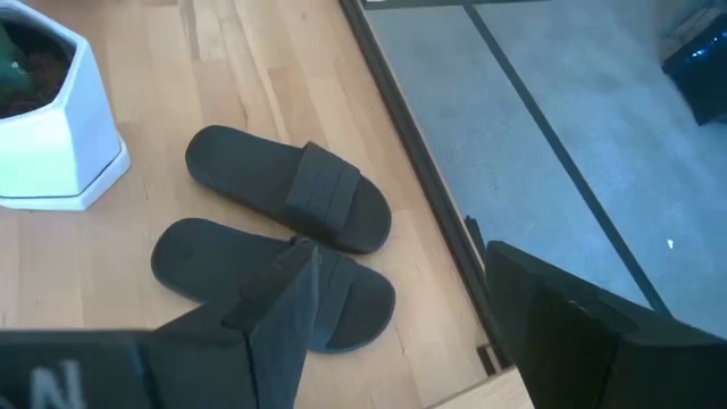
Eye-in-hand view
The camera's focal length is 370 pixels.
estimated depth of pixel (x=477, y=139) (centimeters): 169.8
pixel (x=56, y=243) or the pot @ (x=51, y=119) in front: pot @ (x=51, y=119)
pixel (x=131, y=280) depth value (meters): 0.362
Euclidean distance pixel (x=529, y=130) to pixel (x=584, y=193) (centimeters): 39.0
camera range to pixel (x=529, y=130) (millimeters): 1797
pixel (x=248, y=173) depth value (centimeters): 40.5
